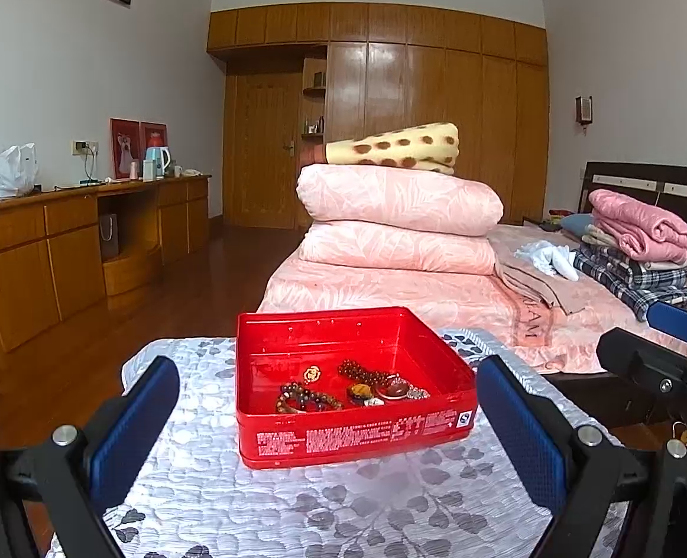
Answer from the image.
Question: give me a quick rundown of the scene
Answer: It's a bedroom with a red box of beaded jewelry sitting on a quilted, leaf-patterned cover between the gripper jaws. Behind it is a bed with rolled pink bedding and folded blankets. Wooden cabinets run along the left and a wooden wardrobe fills the back wall.

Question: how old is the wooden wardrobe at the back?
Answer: Can't tell the wardrobe's age from a photo.

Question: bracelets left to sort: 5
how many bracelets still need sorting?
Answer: 5 bracelets

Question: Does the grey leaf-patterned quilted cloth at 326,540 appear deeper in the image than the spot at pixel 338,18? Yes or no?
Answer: No

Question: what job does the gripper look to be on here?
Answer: Looks like it's handling or sorting the beaded jewelry in the red box, though nothing is gripped yet.

